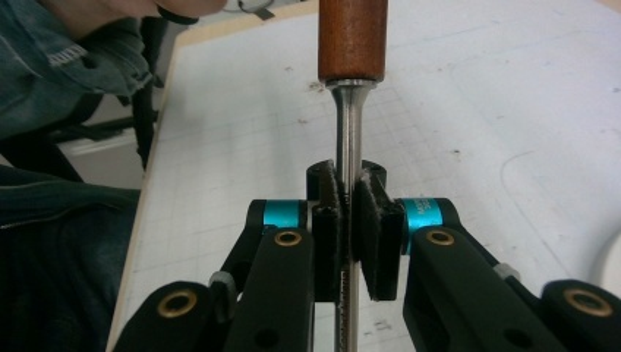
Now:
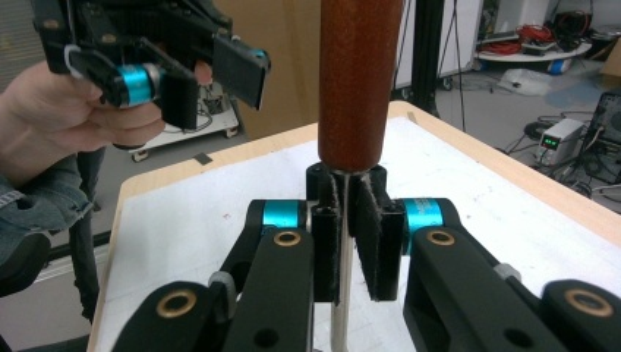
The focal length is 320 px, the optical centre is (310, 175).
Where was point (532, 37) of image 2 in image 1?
out of view
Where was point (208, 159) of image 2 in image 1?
[270, 14]
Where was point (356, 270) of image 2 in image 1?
[447, 137]
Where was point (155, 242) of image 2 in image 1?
[210, 91]
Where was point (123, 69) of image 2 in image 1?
out of view
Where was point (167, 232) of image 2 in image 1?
[223, 82]
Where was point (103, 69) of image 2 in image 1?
out of view
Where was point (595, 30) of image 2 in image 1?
out of view
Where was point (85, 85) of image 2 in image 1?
out of view
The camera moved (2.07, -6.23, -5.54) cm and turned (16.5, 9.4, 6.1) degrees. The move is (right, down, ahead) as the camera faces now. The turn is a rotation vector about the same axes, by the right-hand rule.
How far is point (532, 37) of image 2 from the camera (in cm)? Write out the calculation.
In image 1: out of view, so can't triangulate
Estimated depth: about 230.5 cm
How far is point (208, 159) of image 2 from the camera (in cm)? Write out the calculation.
In image 1: (270, 14)
Lens distortion: small
Corrected for the turn = (270, 14) rotated by (-16.5, -9.4, -6.1) degrees = (210, 121)
Parallax in y = 121 - 159 = -38 px
Pixels from centre = 121 - 175 = -54 px
Depth = (focal length * move down - pixels from centre * move ahead) / parallax = (320 * (-6.23) - (-54) * (-5.54)) / (-38) = (-1993.6 - 299.16) / (-38) = -2292.76 / (-38) = 60.3 cm
